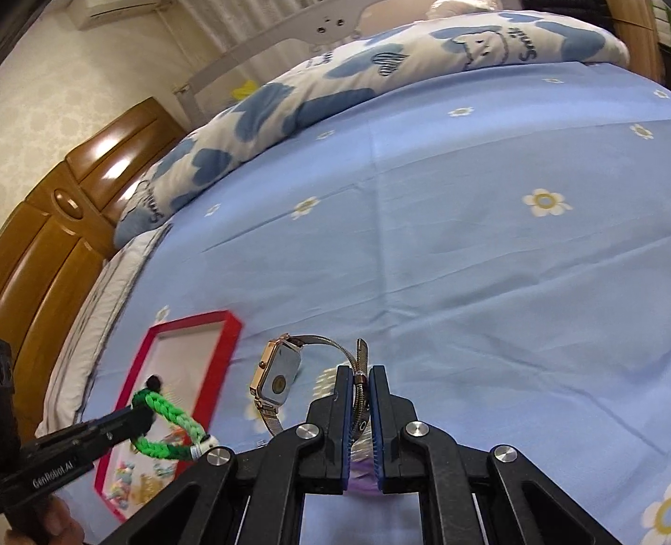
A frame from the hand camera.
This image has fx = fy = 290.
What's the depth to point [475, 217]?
26.3 centimetres
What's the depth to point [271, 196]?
53.1 centimetres
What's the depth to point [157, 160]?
124.8 centimetres
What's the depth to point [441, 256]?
25.1 centimetres
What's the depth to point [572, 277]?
17.2 centimetres
